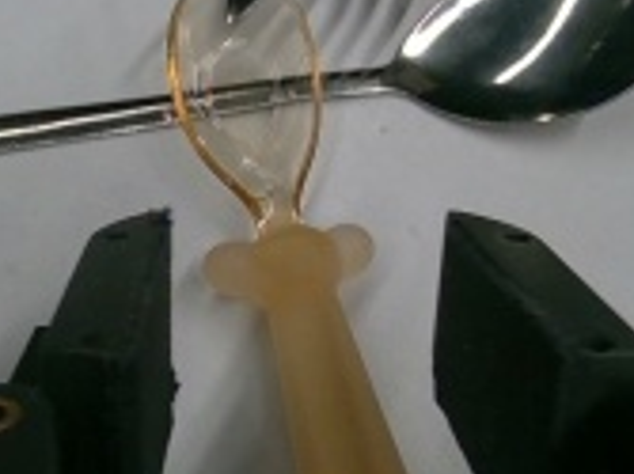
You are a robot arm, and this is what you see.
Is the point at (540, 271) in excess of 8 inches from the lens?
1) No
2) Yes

1

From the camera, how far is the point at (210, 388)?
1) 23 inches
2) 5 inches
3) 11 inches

2

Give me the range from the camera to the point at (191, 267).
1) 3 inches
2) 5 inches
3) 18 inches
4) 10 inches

2

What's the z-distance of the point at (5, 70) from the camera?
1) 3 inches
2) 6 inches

2

